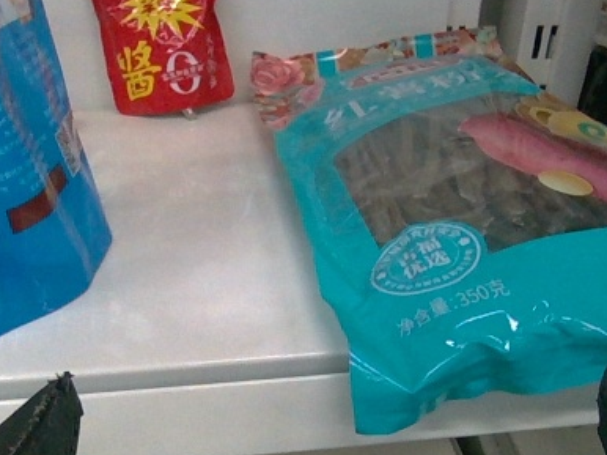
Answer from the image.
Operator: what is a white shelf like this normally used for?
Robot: holding or displaying items
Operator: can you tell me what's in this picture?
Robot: a teal food package with a clear window lies on a white shelf, with a red pouch behind it and part of a blue package on the left.
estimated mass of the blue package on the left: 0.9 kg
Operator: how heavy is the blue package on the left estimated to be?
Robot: the blue package on the left is estimated at 0.9 kg.
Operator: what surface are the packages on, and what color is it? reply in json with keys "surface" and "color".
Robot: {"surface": "shelf", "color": "white"}
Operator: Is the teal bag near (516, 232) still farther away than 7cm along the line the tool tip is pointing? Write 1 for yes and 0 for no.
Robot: 1
